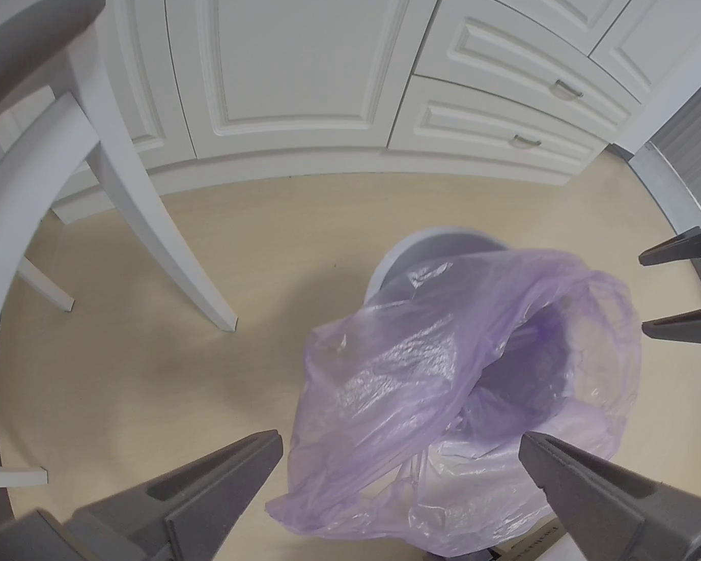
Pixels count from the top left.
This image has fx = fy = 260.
**At what distance from the camera does the point at x=472, y=128 appear (millimeters)?**
549 millimetres

**From the camera's point of view, how much farther is the point at x=493, y=189 than the point at x=233, y=160 (millimeters)?**
183 millimetres

**How much farther off is the point at x=493, y=228 than the point at x=417, y=109 (millimeters)?**
130 millimetres

**please estimate depth for the point at x=390, y=64
I need it in millimeters.**
400 millimetres

**Is the point at x=250, y=371 less than 300 millimetres away from where the picture was taken? (Y/N)**
N

